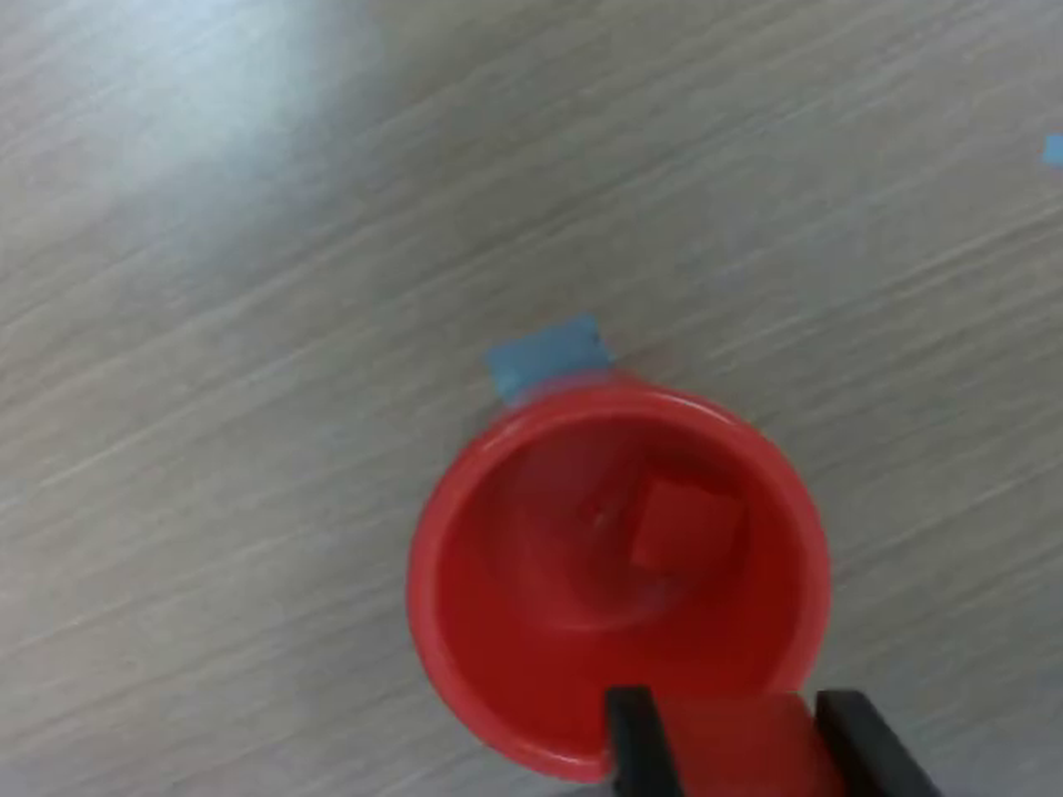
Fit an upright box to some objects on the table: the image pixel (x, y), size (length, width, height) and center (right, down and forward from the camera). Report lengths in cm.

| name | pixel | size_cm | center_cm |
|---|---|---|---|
| red cup | [593, 538] | [9.2, 8.8, 7.5] | [1.8, 3.4, 26.4] |

